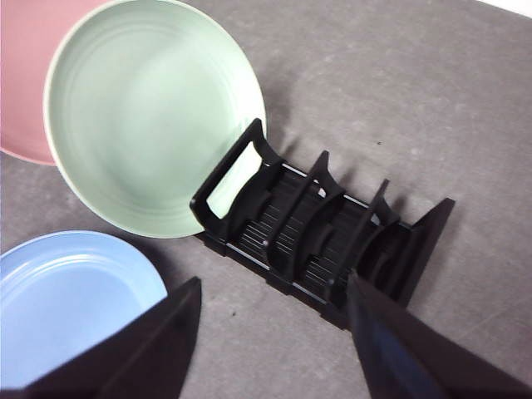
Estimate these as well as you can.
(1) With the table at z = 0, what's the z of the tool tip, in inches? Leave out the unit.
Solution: 8.7
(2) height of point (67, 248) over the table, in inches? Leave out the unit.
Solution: 0.8
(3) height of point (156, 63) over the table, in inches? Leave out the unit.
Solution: 4.3
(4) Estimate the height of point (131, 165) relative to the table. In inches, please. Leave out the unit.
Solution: 3.0
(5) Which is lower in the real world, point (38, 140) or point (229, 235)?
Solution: point (229, 235)
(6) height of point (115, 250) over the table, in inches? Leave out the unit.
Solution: 1.1
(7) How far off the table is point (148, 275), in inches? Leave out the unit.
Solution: 1.0
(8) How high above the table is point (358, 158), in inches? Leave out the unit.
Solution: 0.0
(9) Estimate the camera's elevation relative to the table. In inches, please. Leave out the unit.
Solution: 13.6
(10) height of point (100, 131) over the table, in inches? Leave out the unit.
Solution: 4.1
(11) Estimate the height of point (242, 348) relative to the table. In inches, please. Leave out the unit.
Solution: 0.0
